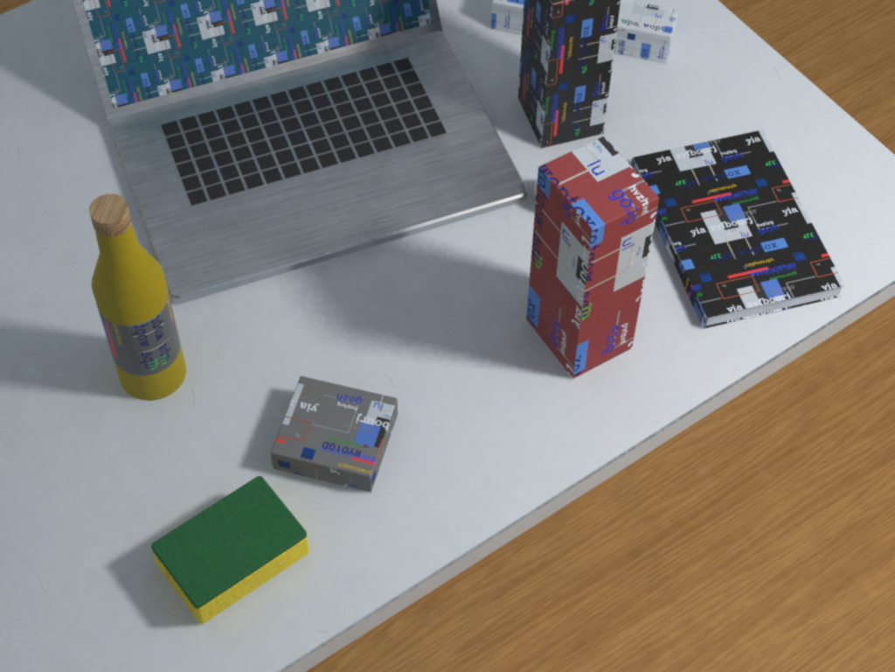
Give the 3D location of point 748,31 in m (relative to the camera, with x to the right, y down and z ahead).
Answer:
(0.319, -0.322, 1.658)

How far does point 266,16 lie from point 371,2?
0.11 metres

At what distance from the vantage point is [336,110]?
1574 millimetres

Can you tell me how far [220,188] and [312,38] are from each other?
0.20m

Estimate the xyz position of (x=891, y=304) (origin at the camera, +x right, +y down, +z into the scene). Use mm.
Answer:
(627, -45, 2205)

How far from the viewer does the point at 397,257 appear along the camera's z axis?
1.48 meters

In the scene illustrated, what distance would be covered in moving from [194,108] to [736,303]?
575 millimetres

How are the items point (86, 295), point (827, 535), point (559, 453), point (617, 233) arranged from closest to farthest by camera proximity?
point (617, 233) < point (559, 453) < point (86, 295) < point (827, 535)

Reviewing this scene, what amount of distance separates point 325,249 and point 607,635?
0.70 m

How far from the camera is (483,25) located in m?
1.66

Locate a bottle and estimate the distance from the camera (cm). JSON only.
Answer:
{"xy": [135, 305], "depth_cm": 127.6}

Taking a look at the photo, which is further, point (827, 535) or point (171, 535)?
point (827, 535)

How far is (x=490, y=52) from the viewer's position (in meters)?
1.64

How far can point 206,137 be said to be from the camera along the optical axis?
1.55 m

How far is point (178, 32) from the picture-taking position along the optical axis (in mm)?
1557

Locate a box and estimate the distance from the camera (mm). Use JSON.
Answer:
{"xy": [335, 433], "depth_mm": 1339}

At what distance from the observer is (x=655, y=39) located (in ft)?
5.27

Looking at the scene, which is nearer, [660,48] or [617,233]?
[617,233]

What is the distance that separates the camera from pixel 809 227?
1.48 meters
